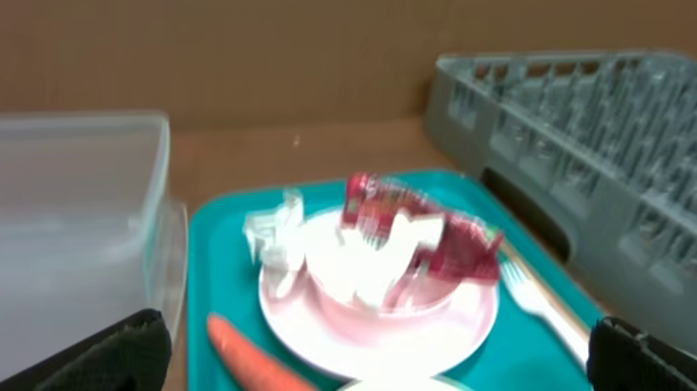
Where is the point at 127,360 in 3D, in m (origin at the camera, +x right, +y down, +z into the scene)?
(-0.040, 0.030, 0.084)

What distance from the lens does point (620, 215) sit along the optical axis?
13.81 inches

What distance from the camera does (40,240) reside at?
15.93 inches

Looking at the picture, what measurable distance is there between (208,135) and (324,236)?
32.5 centimetres

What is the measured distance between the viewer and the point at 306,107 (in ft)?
2.069

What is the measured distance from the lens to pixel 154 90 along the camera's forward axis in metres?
0.571

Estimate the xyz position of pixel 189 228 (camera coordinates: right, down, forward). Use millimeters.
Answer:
(-141, 29, 407)

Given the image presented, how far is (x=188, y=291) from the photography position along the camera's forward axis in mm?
350

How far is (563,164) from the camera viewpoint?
1.331 ft

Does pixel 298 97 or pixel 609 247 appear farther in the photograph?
pixel 298 97

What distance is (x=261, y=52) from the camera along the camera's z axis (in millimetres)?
576

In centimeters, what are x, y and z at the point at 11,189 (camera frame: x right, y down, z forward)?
(-29.1, -0.6, 40.1)

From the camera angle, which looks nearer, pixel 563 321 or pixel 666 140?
pixel 563 321

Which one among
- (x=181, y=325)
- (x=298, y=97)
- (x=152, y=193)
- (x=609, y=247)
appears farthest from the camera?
(x=298, y=97)

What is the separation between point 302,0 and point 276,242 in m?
0.363

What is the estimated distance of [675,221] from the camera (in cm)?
30.6

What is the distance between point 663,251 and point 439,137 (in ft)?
1.070

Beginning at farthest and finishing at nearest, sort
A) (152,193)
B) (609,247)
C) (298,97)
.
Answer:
(298,97) > (609,247) > (152,193)

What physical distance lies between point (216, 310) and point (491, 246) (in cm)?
21.1

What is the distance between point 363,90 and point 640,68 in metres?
0.498

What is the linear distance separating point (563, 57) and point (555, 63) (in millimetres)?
16

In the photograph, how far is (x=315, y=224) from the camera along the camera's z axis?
1.142 ft

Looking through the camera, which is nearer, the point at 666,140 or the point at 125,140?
the point at 125,140
